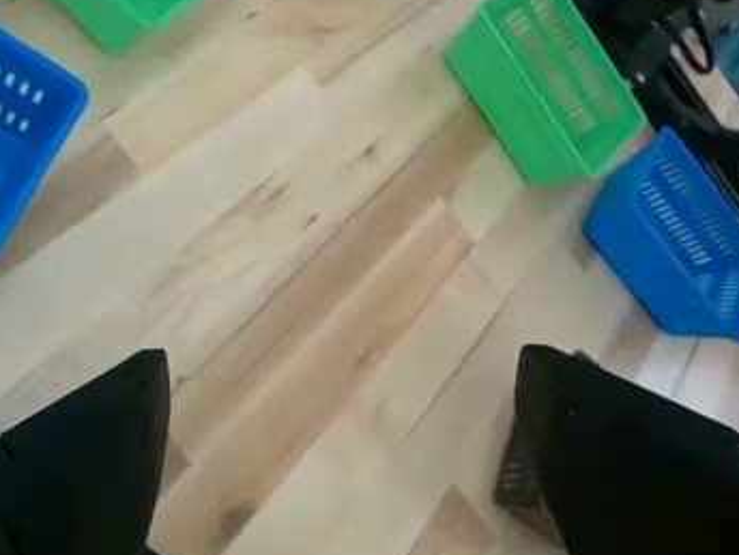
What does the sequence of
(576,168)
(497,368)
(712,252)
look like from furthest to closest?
1. (712,252)
2. (576,168)
3. (497,368)

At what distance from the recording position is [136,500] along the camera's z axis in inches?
3.40

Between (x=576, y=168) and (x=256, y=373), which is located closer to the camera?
(x=256, y=373)

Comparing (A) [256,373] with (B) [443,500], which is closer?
(A) [256,373]

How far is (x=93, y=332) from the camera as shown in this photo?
1.106 feet

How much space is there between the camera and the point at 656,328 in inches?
25.16

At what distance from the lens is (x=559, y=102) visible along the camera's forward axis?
2.046 feet

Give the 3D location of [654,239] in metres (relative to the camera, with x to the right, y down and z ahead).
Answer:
(0.226, -0.031, 0.592)

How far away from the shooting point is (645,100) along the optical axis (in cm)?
72.3

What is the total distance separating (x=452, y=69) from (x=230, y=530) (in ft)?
1.27

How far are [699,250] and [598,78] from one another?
0.18 meters

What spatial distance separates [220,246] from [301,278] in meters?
0.06

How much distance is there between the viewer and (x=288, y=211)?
1.413ft

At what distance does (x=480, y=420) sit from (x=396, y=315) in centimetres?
9.3

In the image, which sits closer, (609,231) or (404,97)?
(404,97)

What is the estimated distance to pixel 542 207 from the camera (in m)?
0.59

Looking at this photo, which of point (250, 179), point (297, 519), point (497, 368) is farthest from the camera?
point (497, 368)

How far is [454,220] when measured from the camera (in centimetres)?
51.9

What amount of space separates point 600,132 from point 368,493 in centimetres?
36.3

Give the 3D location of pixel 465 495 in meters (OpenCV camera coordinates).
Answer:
(0.059, 0.138, 0.457)

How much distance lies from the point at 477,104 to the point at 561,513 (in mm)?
507

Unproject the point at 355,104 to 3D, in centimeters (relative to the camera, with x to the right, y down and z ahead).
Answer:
(-1.1, -12.2, 49.1)

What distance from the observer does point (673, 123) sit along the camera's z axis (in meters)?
0.73
